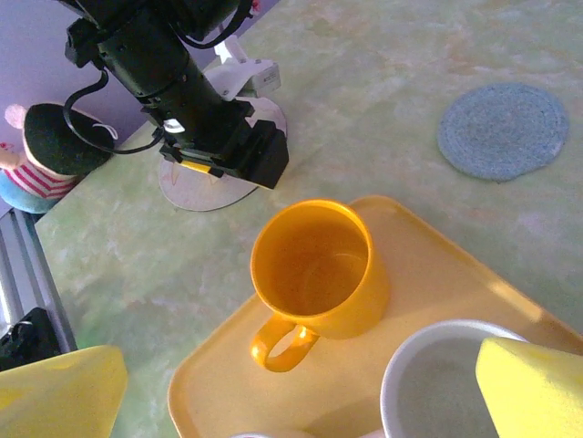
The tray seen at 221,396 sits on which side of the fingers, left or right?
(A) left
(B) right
(A)

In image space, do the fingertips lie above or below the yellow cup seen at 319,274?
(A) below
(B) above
(A)

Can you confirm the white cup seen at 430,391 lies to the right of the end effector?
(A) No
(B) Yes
(B)

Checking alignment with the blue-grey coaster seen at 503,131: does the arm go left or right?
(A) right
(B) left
(A)

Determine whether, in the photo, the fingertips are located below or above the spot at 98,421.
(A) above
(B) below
(A)

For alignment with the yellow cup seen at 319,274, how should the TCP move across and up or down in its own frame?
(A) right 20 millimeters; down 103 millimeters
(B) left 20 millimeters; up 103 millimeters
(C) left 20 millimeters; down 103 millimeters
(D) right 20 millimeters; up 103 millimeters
(A)

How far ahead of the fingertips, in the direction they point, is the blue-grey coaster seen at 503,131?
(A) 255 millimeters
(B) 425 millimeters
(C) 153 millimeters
(A)

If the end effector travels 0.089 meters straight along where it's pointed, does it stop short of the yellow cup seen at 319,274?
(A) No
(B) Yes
(B)

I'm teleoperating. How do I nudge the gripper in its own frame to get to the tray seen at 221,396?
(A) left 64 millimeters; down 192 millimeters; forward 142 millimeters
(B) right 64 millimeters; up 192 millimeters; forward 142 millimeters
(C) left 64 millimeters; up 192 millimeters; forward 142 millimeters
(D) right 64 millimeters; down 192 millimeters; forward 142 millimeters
(A)

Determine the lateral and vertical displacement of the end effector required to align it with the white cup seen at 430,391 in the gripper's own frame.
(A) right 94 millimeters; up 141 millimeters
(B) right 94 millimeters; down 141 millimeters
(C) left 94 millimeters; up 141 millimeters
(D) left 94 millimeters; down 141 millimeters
(B)

